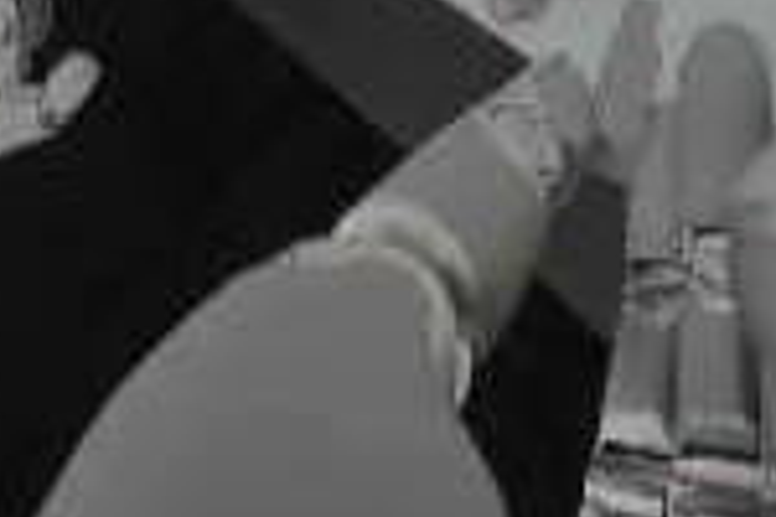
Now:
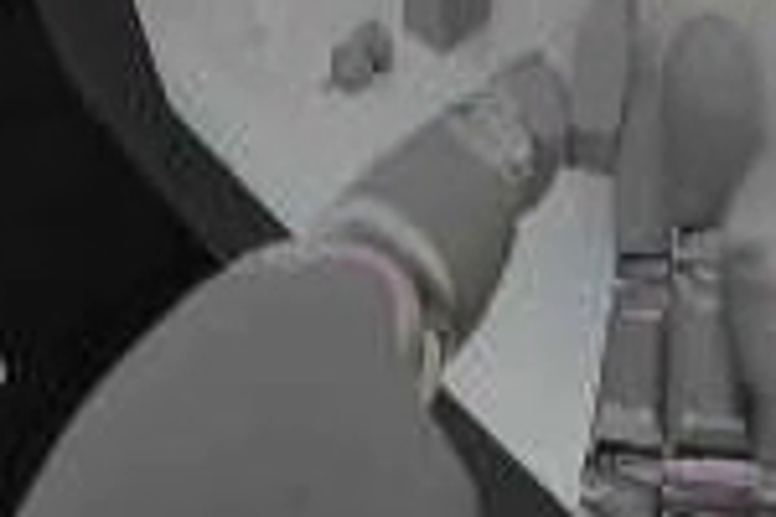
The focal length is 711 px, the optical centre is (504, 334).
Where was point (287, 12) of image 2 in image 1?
out of view
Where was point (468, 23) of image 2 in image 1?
out of view
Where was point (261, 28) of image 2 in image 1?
out of view
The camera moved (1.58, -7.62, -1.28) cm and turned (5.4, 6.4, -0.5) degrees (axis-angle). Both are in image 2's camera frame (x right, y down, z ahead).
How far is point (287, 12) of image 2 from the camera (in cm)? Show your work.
In image 1: out of view, so can't triangulate
Depth ≈ 21.8 cm
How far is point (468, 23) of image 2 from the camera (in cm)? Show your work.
In image 1: out of view, so can't triangulate
Depth ≈ 13.8 cm
